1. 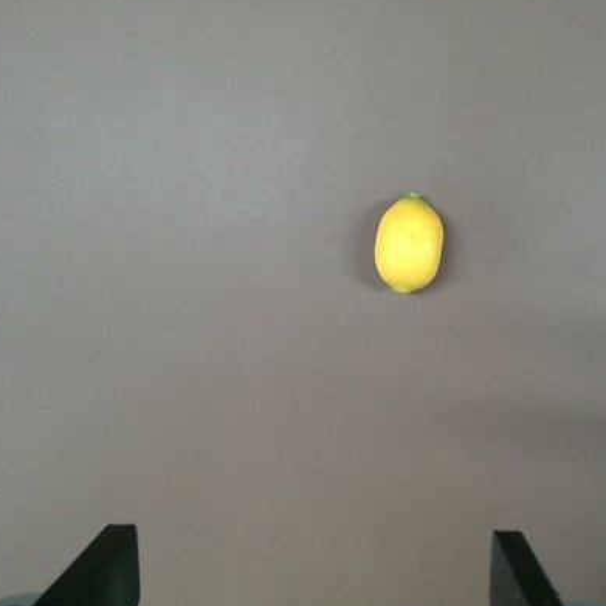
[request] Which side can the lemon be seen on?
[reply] right
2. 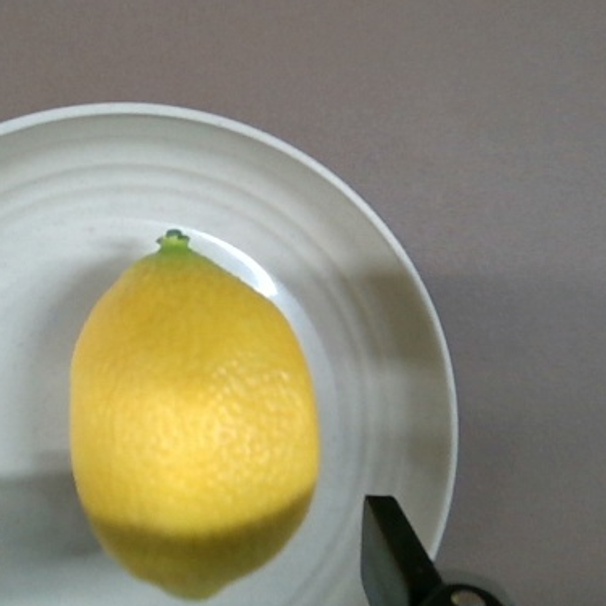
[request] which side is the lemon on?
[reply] left
